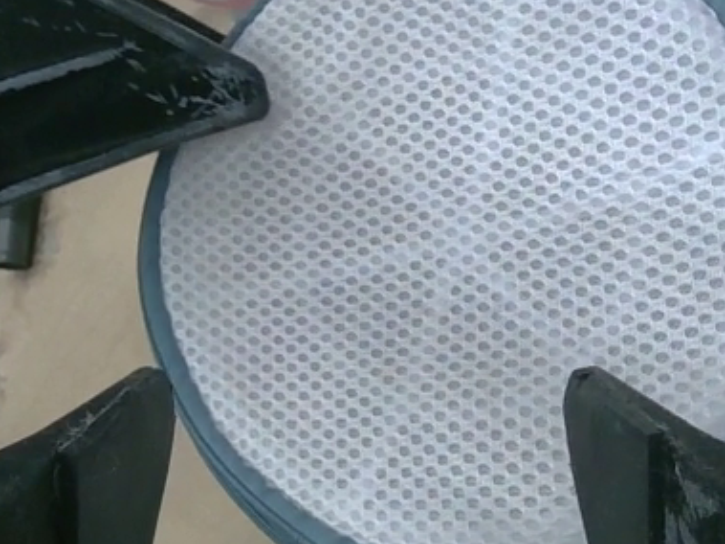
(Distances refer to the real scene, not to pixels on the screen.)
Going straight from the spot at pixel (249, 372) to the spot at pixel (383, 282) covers 4.1 centimetres.
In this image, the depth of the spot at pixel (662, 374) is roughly 17.2 centimetres.
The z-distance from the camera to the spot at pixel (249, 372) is 21.0 centimetres.
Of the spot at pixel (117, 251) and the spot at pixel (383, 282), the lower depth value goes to the spot at pixel (383, 282).
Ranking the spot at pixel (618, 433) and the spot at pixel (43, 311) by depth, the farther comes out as the spot at pixel (43, 311).
